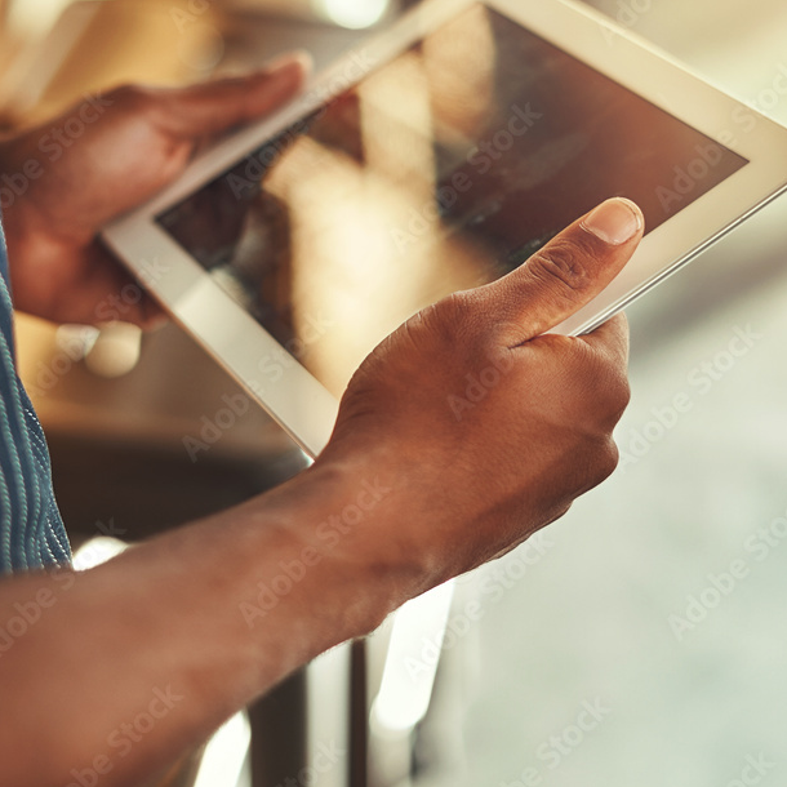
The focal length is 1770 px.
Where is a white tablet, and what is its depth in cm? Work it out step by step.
Pixel: (441, 185)
Edge pixels: (147, 288), (720, 92)
Size in the image = sqrt((720 - 147)^2 + (288 - 92)^2) = 606 px
Physical size: about 21.0 cm
Depth = focal length * physical size / size in the image = 1770 * 21.0 / 606 = 61.3 cm
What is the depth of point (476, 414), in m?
0.528
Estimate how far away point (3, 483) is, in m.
0.460
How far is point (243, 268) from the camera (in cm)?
62.3
